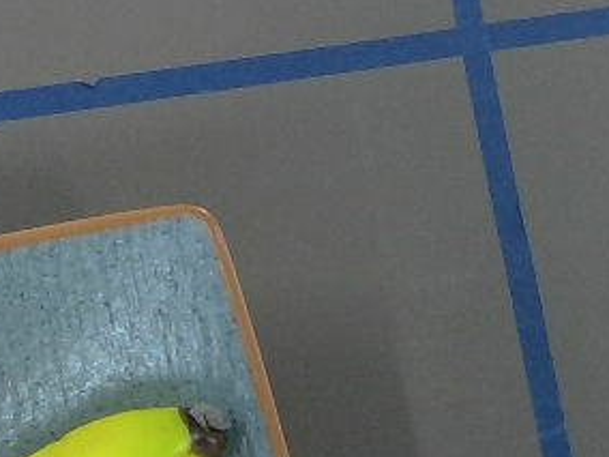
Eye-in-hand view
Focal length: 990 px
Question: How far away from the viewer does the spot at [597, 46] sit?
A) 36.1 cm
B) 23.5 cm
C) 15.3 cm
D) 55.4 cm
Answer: A) 36.1 cm

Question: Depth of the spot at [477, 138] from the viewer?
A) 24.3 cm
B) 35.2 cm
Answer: B) 35.2 cm

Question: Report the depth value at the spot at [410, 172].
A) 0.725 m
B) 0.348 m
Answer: B) 0.348 m

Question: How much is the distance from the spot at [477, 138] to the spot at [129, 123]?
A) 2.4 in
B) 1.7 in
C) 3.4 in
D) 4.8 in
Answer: D) 4.8 in

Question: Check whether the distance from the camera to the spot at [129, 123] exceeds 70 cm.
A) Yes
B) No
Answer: B) No

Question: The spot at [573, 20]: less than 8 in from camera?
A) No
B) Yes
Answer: A) No

